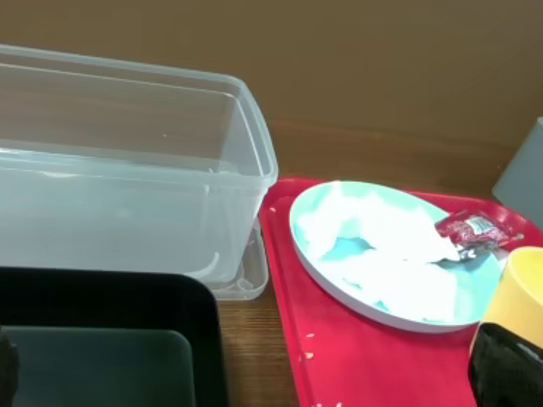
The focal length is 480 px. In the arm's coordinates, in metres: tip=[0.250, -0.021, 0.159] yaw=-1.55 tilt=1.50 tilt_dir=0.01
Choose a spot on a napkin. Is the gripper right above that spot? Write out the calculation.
Napkin: at (382, 245)
Spot straight below the gripper: below the image
Error right in the image ≈ 0.149 m
Error up in the image ≈ 0.258 m
Image right, in the arm's axes = (cos(yaw), sin(yaw)) = (cos(-1.55), sin(-1.55)) = (0.021, -1.000)
Image up, in the arm's axes = (-sin(yaw), cos(yaw)) = (1.000, 0.021)
Move = error right · image right + error up · image up = 0.149 · (0.021, -1.000) + 0.258 · (1.000, 0.021) = (0.261, -0.144) m
Target = tip + move = (0.250, -0.021) + (0.261, -0.144) = (0.511, -0.165) m
Length of the move = √(0.261² + (-0.144)²) = 0.298 m
Lined up (within 0.02 m)? 0.298 ≥ 0.02, so no
